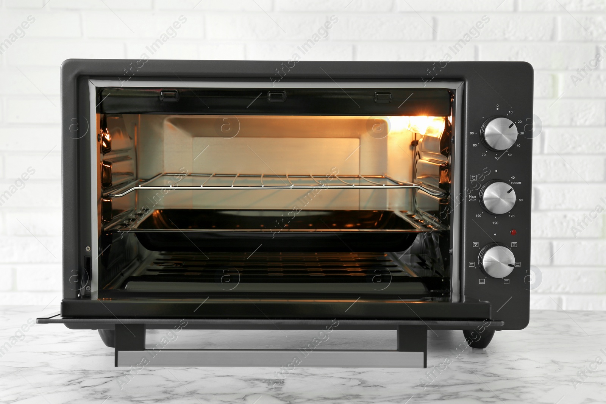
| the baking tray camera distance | 84.2 centimeters |
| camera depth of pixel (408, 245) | 88.5 centimeters |
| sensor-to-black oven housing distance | 76.9 centimeters |
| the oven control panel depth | 76.7 centimeters |
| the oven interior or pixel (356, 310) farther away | the oven interior |
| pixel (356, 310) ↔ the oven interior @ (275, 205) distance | 21.5 centimeters |
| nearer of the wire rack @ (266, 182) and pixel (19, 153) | the wire rack @ (266, 182) |
